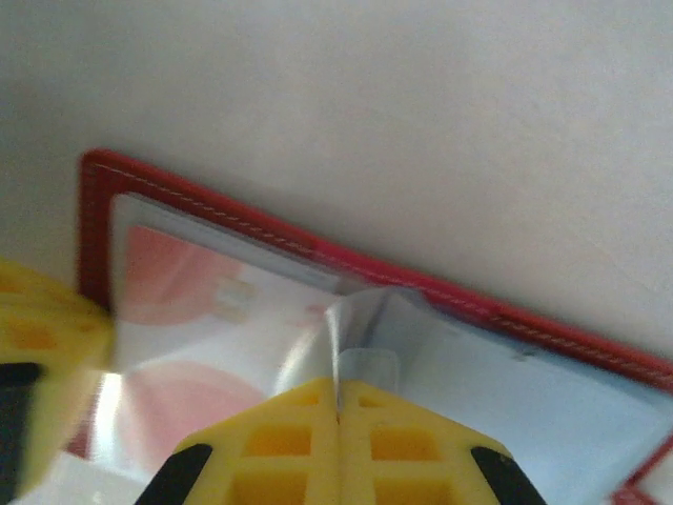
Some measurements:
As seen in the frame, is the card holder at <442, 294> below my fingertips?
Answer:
No
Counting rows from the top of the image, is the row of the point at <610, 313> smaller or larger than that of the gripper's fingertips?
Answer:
Smaller
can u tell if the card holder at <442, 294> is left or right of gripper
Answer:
Right
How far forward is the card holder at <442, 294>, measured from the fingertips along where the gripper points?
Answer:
1.5 cm
